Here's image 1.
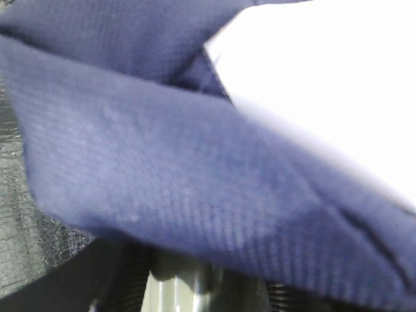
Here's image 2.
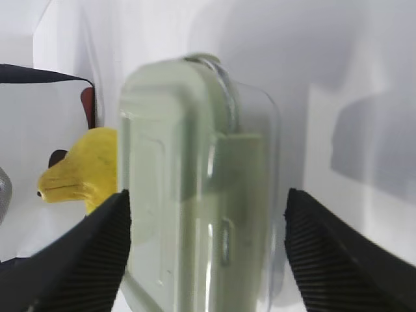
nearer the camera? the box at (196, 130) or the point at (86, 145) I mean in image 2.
box at (196, 130)
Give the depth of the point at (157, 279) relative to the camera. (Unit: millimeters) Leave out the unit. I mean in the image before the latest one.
106
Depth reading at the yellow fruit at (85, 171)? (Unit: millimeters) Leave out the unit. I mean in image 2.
276
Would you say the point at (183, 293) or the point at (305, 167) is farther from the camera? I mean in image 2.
point at (305, 167)
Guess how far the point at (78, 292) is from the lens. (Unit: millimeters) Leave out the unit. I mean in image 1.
61
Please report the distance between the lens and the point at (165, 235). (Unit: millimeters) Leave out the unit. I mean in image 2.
145
